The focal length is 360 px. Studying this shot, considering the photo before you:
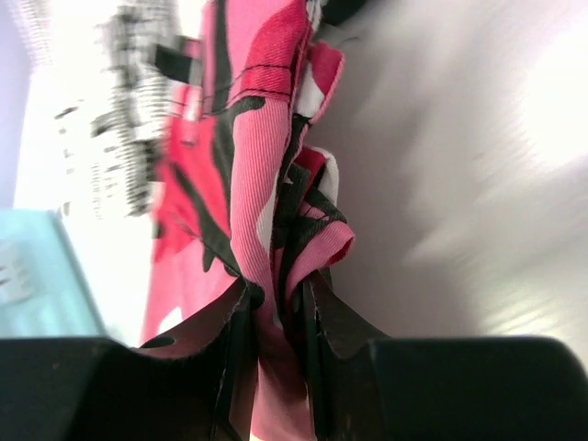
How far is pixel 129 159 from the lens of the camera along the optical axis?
0.299 m

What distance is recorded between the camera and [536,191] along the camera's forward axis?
5.65 inches

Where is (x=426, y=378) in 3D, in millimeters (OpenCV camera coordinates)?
(11, 13, 30)

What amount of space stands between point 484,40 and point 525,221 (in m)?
0.076

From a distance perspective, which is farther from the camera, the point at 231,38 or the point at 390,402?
the point at 231,38

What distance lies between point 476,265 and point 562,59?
0.086 meters

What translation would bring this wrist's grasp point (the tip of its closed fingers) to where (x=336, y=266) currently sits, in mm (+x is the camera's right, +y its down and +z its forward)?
(29, 6, 62)

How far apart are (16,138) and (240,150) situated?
662mm

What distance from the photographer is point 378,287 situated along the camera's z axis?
19.7cm

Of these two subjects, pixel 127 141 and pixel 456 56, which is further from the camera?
pixel 127 141

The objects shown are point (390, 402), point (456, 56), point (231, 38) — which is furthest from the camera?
point (456, 56)

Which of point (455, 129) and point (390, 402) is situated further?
point (455, 129)

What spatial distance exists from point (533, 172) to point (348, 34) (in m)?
0.110

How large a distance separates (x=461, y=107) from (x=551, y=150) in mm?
39

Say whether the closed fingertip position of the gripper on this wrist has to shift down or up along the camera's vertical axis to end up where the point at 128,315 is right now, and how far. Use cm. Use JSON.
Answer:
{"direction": "down", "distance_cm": 8.8}

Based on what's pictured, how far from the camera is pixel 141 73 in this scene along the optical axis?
0.267 meters

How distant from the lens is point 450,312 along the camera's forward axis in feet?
0.571

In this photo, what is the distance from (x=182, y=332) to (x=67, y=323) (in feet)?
1.533

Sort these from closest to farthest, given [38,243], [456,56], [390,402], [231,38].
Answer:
[390,402] < [231,38] < [456,56] < [38,243]

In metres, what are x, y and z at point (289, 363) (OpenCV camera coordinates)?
(-0.002, 0.043, 0.111)

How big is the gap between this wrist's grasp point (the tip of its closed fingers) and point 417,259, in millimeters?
73

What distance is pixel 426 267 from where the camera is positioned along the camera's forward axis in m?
0.178

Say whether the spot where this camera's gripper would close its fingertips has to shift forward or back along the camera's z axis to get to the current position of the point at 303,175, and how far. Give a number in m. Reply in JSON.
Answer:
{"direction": "back", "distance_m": 0.034}

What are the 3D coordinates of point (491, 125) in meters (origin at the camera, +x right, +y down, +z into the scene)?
(0.082, -0.041, 0.150)

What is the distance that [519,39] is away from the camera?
5.46 inches

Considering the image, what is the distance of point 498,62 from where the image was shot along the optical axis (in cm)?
14.4

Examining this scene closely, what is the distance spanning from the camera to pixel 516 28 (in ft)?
0.455
